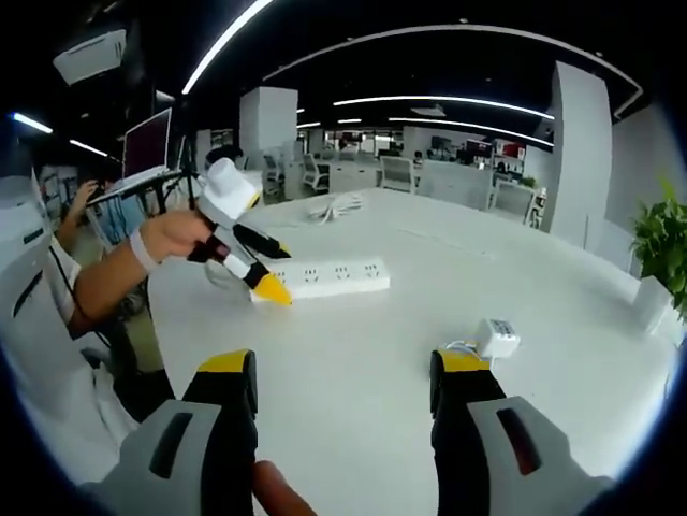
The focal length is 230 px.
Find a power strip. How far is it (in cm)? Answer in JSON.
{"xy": [308, 280], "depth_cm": 31.2}
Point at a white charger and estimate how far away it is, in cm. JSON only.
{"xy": [497, 339], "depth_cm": 18.9}
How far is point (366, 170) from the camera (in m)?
2.86
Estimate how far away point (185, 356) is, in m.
0.19
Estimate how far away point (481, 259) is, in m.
0.44
